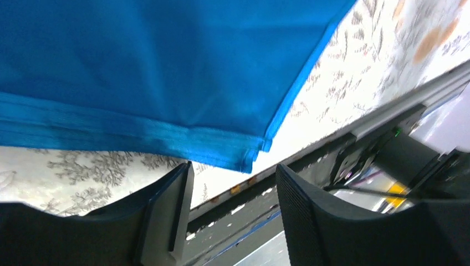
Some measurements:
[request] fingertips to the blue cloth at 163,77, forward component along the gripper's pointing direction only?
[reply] 0.3 in
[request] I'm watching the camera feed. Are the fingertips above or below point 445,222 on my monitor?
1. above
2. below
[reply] 1. above
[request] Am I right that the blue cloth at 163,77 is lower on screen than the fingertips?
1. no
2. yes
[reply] 1. no
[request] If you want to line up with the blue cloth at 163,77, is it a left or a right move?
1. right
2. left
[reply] 2. left
